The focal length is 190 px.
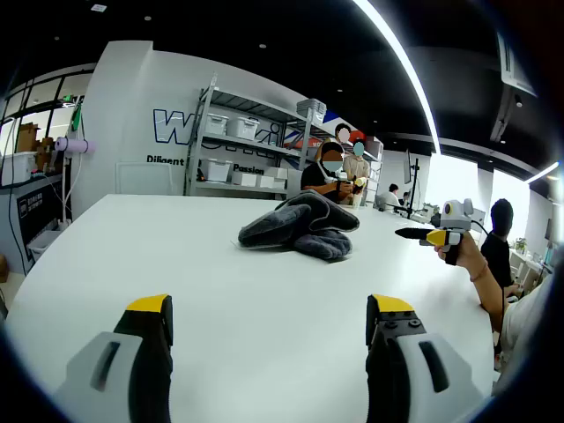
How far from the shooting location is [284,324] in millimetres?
198

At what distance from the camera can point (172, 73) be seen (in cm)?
182.1

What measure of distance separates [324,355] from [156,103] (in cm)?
299.0

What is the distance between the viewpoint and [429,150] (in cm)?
454.0

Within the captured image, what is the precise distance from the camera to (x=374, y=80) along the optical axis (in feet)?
8.11

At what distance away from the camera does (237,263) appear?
33.3cm

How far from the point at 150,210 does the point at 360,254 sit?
0.70 m

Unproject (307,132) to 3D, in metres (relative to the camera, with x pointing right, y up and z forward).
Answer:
(0.499, 1.363, 2.931)

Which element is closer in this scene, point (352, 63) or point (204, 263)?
point (204, 263)

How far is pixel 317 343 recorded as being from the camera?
171 millimetres

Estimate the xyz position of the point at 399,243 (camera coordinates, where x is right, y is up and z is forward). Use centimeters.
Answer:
(50.5, -12.7, 64.5)

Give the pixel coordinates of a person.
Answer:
[333, 176]

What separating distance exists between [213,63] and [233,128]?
1.40m

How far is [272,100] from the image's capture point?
3074 millimetres

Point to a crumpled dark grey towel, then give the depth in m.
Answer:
(300, 227), 0.450 m

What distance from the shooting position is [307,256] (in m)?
0.42

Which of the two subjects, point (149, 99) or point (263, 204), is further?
point (149, 99)

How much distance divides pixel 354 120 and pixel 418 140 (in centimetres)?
239.8

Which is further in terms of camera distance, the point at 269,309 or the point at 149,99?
the point at 149,99

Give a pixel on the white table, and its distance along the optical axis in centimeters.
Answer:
[159,247], 31.9 centimeters
